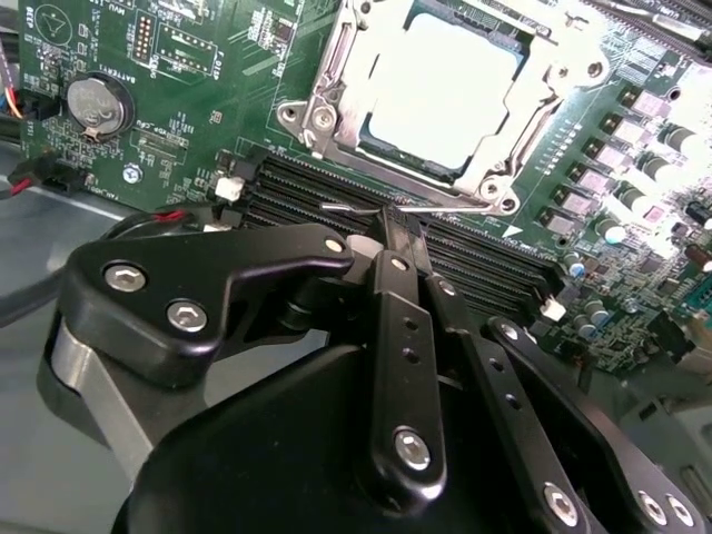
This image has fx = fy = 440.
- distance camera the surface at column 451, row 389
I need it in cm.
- 9.1 centimeters, roughly.
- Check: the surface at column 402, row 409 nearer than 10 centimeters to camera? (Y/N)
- Y
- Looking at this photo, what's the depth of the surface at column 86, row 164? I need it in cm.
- 17.6 centimeters, roughly.
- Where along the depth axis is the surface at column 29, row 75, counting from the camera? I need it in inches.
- The surface at column 29, row 75 sits about 6.2 inches away.
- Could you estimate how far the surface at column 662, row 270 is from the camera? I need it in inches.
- Close to 7.7 inches.
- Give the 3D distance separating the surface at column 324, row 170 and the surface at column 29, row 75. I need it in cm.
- 11.2 centimeters or so.
